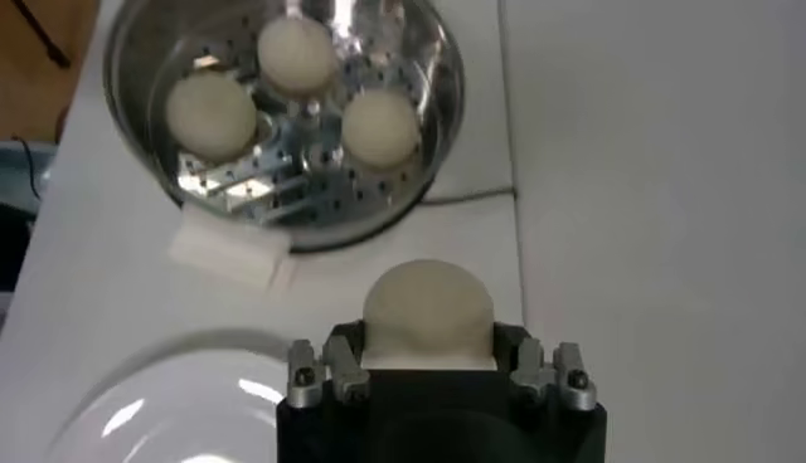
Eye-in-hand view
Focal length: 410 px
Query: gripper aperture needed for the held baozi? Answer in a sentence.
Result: In reality, the held baozi is 2.8 inches wide.
